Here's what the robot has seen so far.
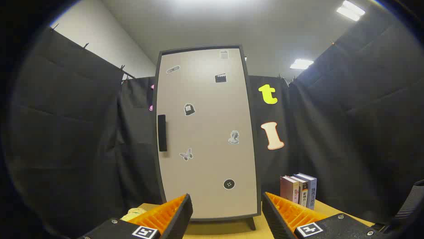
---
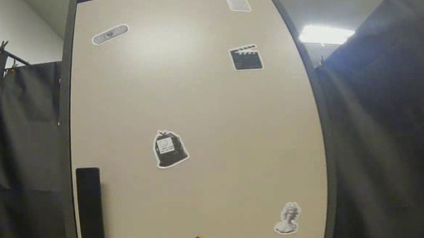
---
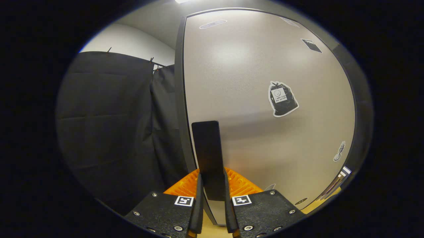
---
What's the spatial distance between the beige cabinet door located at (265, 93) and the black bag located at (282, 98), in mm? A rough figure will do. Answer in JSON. {"value_mm": 27}
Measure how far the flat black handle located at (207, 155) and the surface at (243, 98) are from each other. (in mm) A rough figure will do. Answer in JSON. {"value_mm": 91}
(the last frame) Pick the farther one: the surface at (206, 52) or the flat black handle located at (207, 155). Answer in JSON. {"value": "surface at (206, 52)"}
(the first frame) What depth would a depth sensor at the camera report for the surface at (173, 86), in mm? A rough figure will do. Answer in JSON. {"value_mm": 569}
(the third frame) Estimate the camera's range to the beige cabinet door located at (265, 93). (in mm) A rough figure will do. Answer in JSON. {"value_mm": 127}
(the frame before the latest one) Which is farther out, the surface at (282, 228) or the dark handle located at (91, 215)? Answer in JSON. {"value": "surface at (282, 228)"}
